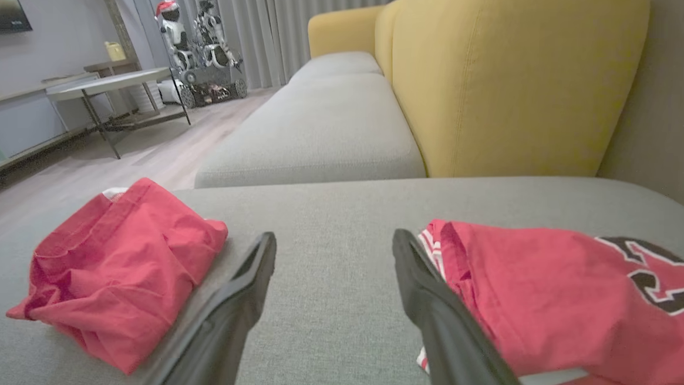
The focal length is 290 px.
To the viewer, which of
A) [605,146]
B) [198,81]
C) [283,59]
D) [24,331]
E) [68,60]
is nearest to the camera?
[24,331]

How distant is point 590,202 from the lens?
373 mm

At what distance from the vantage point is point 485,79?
499mm

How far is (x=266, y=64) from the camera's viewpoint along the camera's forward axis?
3.584 m

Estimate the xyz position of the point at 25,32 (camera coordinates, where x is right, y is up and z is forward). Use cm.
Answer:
(-240.7, 123.0, 206.6)

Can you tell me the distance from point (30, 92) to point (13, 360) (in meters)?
2.535

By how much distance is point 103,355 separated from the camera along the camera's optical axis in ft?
0.690

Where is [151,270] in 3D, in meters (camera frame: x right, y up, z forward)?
(-0.173, -0.070, 0.249)

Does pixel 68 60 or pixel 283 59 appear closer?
pixel 68 60

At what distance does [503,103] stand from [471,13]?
15.3cm

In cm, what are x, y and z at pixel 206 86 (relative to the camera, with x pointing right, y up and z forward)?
(-143.5, 112.0, 310.1)

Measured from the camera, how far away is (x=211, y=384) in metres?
0.056

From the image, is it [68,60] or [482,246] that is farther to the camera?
[68,60]

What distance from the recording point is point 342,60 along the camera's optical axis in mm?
2161

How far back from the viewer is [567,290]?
20.4 centimetres

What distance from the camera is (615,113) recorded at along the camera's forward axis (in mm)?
509

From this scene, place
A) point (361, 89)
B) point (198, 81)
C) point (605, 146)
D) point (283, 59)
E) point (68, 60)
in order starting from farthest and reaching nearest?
point (283, 59), point (198, 81), point (68, 60), point (361, 89), point (605, 146)

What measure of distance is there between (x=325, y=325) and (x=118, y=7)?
13.096ft

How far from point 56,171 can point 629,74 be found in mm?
2710

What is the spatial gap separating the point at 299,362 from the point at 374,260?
12.2cm

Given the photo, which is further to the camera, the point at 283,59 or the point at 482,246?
the point at 283,59

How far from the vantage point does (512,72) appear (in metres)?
0.485

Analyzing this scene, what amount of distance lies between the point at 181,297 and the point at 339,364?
156 mm
